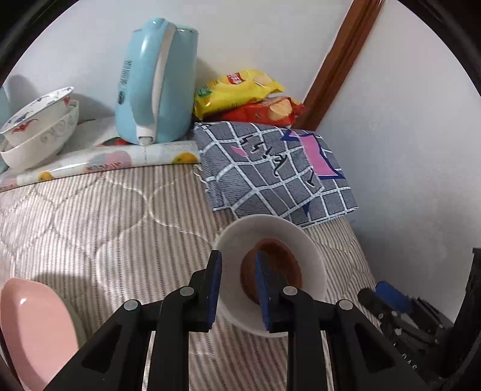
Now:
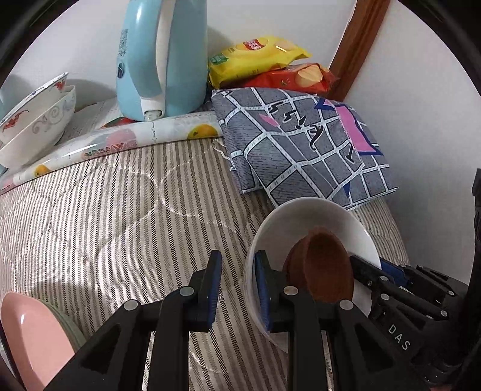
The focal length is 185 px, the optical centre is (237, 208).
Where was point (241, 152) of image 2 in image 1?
[214, 178]
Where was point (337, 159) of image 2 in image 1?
[298, 183]
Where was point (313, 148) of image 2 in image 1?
[276, 174]
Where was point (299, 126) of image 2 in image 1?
[265, 156]
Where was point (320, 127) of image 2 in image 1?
[284, 156]
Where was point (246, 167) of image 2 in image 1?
[217, 190]
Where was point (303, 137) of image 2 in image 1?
[268, 165]
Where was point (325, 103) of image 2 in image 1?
[290, 134]
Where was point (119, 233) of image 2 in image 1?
[114, 237]
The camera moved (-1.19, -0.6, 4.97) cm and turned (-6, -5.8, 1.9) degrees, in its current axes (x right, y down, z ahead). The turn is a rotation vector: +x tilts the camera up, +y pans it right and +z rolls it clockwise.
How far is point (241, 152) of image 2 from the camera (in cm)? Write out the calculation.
In image 1: (214, 178)
Lens distortion: small
Without the rotation = (214, 178) rotated by (6, 5.8, -1.9) degrees = (231, 158)
Disparity in x = 231 − 241 = -10 px
Pixels from centre = 231 − 237 = -6 px
Depth = (focal length × move right − pixels from centre × move ahead) / disparity = (185 × (-1.19) − (-6) × 4.97) / (-10) = (-220.15 − (-29.82)) / (-10) = -190.33 / (-10) = 19.0 cm
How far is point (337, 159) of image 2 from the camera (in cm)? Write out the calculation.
In image 1: (298, 183)
Lens distortion: too large to triangulate
Depth ≈ 21.8 cm
